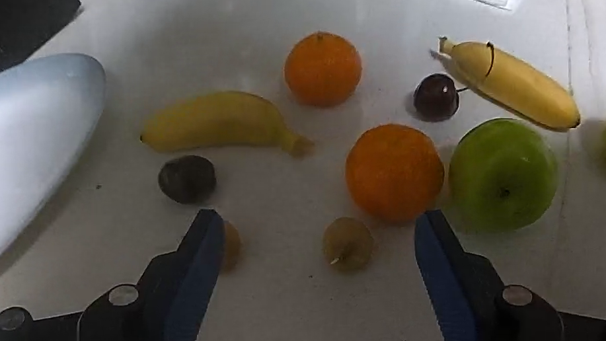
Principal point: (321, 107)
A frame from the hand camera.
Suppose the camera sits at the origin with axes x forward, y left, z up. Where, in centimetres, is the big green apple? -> [15.6, -7.7, -2.6]
